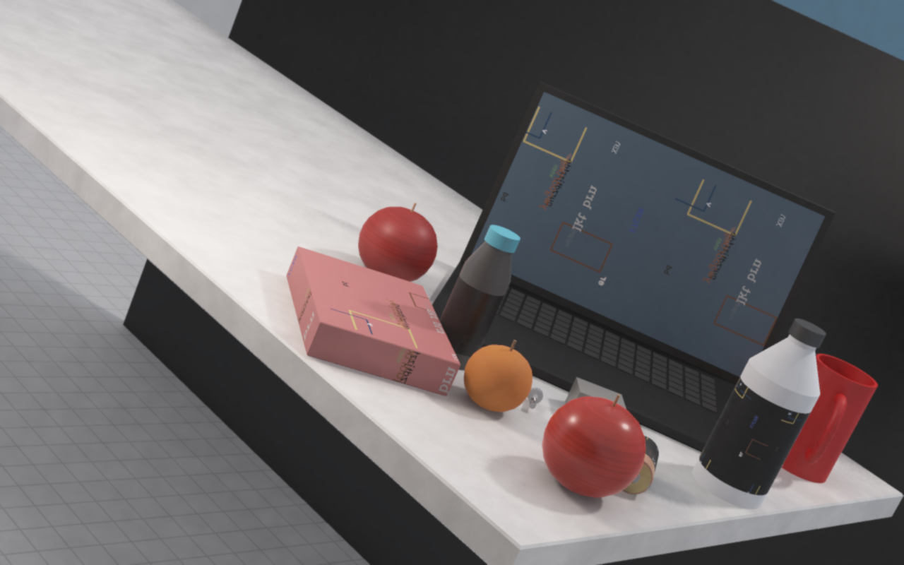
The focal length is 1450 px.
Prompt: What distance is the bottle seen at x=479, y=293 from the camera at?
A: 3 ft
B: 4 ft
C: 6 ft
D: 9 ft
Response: B

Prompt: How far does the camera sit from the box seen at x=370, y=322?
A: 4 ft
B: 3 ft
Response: A

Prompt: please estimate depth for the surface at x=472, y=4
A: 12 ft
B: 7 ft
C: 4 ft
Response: B

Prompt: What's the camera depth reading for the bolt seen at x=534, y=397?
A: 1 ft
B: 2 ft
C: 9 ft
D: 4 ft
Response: D

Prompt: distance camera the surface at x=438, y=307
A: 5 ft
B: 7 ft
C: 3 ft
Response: A

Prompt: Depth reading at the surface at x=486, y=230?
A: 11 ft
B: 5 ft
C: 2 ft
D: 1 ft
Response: B

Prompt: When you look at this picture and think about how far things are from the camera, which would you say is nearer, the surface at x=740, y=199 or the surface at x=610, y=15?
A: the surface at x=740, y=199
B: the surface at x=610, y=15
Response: A

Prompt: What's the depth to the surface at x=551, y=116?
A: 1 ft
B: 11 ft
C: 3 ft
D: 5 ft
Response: D

